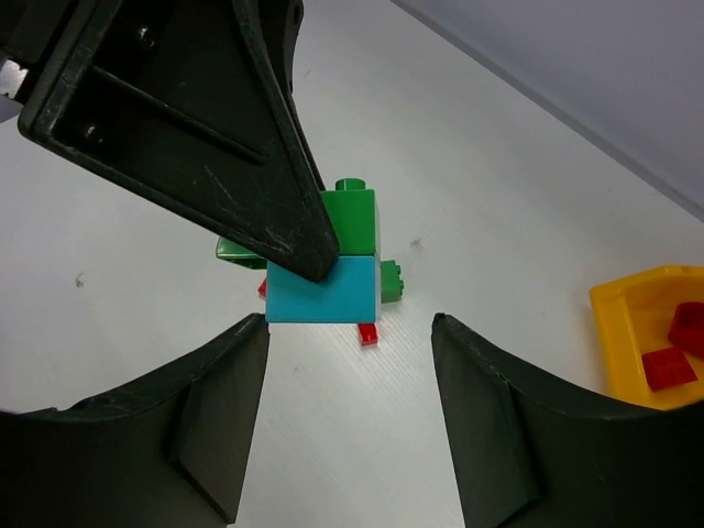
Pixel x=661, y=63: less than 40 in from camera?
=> yes
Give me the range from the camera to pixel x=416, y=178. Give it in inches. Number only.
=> 19.5
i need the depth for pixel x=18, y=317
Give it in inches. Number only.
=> 17.0
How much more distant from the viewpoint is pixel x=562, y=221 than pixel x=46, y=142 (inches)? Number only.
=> 14.1
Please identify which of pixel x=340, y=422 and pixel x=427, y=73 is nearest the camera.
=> pixel x=340, y=422
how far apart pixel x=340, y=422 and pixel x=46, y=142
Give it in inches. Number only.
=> 13.0
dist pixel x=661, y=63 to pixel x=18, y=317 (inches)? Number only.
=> 27.8
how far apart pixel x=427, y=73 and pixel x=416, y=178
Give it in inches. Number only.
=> 6.9
